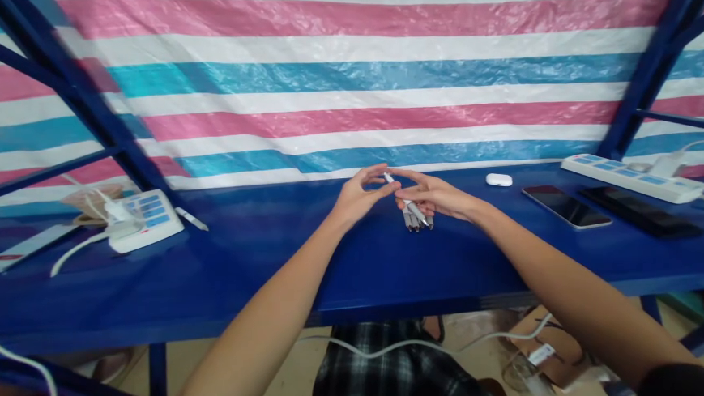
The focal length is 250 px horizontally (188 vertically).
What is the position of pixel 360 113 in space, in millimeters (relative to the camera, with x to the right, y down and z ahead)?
(20, -263, 567)

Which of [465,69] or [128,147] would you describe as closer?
[465,69]

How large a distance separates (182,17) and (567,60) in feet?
2.521

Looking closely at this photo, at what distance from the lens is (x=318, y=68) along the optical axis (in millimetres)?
485

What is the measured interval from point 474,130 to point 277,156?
51.4 centimetres

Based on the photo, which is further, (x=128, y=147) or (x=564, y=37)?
(x=128, y=147)

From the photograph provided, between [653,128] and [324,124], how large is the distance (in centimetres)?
84.0

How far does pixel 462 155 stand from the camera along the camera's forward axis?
0.641 meters

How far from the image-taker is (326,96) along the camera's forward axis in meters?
0.528

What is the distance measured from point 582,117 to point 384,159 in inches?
20.27

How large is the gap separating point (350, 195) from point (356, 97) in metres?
0.303

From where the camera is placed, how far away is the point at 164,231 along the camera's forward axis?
52.4 cm

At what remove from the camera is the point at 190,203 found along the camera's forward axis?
0.765 metres

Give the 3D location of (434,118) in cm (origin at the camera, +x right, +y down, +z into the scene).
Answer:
(19.8, -24.9, 56.1)

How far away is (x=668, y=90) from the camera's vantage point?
451 mm

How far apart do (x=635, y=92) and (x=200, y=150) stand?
39.97 inches

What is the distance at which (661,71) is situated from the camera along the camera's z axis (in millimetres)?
398

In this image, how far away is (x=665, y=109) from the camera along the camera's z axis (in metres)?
0.481

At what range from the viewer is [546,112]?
21.17 inches

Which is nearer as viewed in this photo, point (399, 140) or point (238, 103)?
point (238, 103)

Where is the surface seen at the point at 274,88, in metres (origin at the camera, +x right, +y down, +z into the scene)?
(-0.164, -0.309, 0.523)
